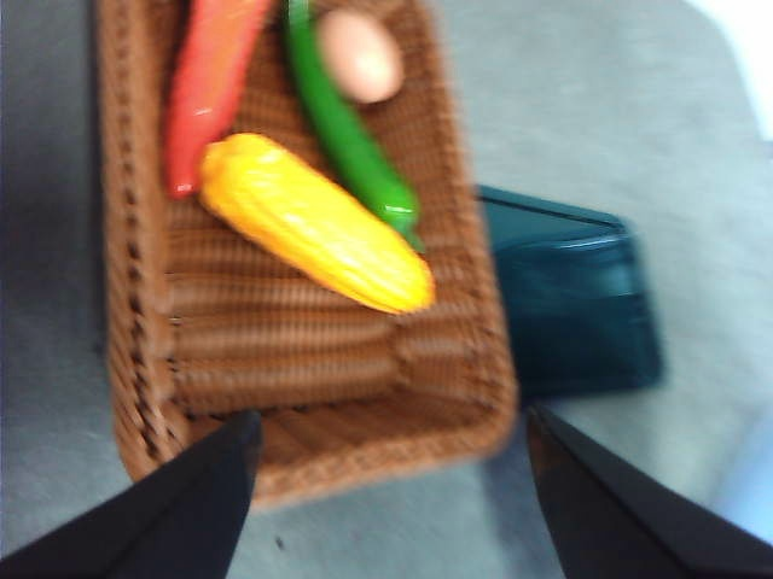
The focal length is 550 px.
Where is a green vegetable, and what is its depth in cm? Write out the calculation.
Location: (350, 133)
Opposite edges: (320, 144), (361, 121)
Size in the image = sqrt((361 - 320)^2 + (144 - 121)^2) = 47 px
Physical size: about 3.0 cm
Distance = focal length * physical size / size in the image = 550 * 3.0 / 47 = 35.1 cm
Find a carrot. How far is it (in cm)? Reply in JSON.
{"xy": [211, 85], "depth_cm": 26.6}
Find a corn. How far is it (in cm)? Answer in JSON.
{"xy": [317, 223], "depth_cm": 26.4}
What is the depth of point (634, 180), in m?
0.598
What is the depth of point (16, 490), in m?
0.216
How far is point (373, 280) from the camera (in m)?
0.285
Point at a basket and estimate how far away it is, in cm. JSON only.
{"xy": [145, 302], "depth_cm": 20.4}
